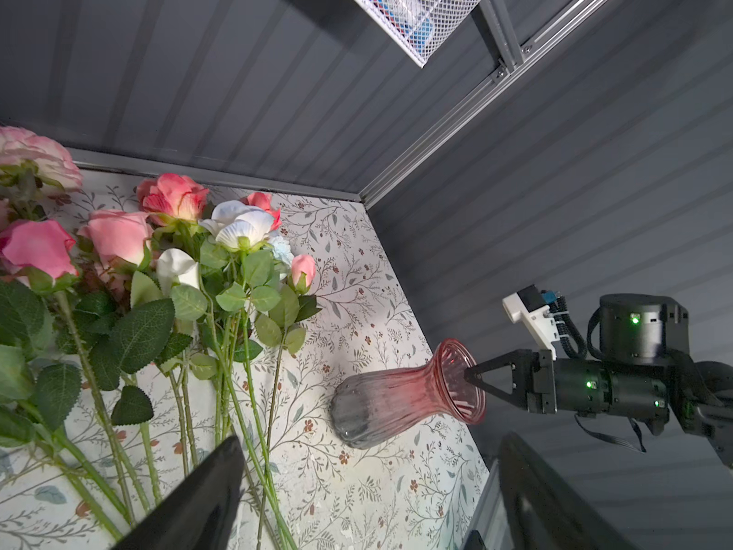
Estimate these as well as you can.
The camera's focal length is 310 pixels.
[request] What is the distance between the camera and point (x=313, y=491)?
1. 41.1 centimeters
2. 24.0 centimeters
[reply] 1. 41.1 centimeters
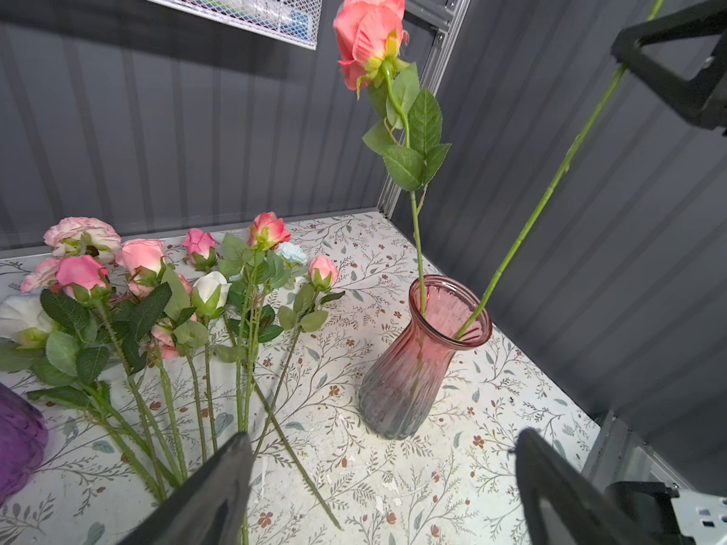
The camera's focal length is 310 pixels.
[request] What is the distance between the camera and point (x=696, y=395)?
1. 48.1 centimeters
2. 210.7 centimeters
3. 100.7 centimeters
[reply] 1. 48.1 centimeters
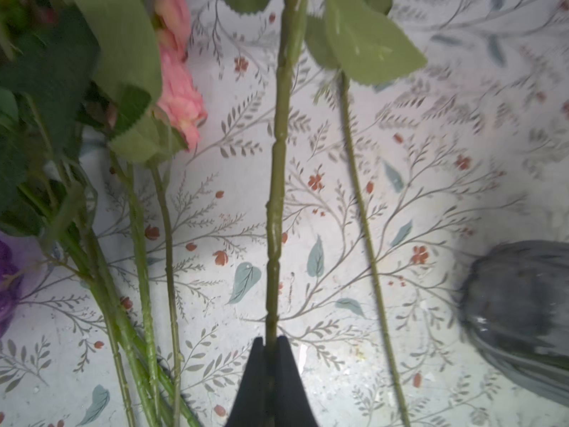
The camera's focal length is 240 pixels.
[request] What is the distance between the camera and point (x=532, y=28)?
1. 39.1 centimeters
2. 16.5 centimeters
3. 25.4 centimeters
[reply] 3. 25.4 centimeters
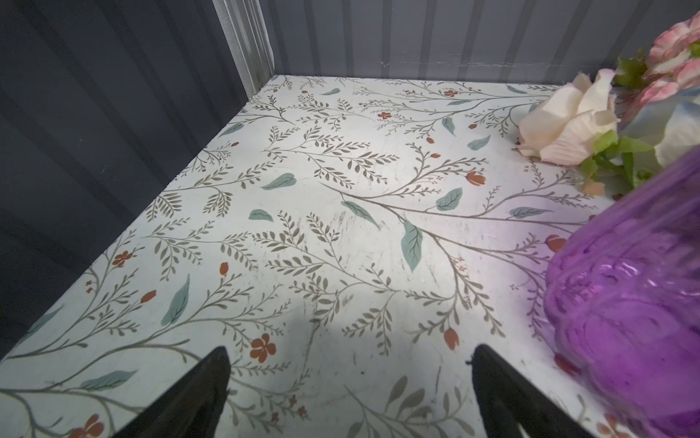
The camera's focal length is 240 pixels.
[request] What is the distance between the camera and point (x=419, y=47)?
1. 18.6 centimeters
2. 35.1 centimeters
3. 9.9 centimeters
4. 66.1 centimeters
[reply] 2. 35.1 centimeters
